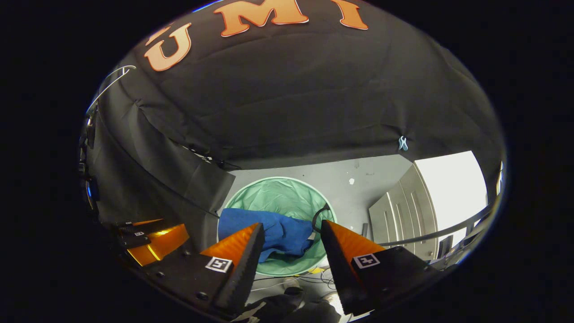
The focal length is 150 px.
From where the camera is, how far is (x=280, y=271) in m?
0.363

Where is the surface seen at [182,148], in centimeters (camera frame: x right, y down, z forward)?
(-66.1, -11.9, 71.1)

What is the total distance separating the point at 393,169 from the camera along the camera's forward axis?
3.204ft

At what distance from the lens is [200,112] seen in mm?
636

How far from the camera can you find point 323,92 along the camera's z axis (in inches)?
25.33

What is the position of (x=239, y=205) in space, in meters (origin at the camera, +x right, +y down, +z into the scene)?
(-0.221, 0.206, 0.598)

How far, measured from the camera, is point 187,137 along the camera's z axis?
0.729 m

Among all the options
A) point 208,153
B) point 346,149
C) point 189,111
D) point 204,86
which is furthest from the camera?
point 346,149

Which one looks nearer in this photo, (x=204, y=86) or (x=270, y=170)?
(x=204, y=86)

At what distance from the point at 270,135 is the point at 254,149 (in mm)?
176

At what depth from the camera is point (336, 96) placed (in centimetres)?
66.9

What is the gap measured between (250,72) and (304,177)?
903mm

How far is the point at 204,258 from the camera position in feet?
0.208

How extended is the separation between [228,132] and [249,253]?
846 mm

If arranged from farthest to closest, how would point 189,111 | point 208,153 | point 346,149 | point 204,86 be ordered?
point 346,149 > point 208,153 > point 189,111 > point 204,86

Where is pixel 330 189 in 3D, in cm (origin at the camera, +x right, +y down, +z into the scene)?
(31.6, 20.7, 101.7)

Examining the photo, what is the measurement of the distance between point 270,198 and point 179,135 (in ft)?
2.315

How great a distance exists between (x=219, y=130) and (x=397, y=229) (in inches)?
43.32

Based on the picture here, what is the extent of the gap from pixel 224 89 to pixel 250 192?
22.55 inches

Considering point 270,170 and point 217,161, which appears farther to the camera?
point 270,170

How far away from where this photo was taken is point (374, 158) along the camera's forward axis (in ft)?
3.554

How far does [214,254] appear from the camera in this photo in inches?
3.13

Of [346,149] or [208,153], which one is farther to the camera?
[346,149]
